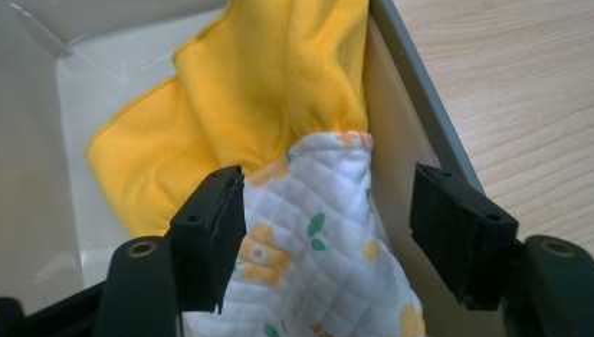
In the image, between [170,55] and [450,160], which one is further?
[170,55]

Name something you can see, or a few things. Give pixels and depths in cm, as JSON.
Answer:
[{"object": "quilted cloth", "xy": [315, 241], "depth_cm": 11.5}]

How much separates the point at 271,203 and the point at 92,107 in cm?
15.0

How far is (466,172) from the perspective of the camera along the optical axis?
4.31 inches

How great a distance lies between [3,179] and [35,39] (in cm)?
9.9

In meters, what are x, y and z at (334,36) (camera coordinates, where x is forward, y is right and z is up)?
(0.109, 0.013, 0.046)

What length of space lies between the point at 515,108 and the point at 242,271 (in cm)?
21.4

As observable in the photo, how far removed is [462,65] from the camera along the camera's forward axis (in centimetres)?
22.7

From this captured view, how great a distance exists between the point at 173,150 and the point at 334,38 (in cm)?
10.1

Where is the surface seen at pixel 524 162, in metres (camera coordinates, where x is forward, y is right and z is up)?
(0.208, 0.152, 0.004)

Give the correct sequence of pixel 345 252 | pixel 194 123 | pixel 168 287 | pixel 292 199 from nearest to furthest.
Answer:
1. pixel 168 287
2. pixel 345 252
3. pixel 292 199
4. pixel 194 123

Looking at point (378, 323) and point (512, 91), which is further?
point (512, 91)

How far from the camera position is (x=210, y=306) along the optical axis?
0.073m

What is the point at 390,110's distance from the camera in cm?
14.2

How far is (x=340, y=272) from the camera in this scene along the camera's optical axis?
0.350 ft

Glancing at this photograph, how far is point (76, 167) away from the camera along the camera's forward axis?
0.630ft

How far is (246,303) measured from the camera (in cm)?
14.8

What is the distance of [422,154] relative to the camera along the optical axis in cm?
13.0
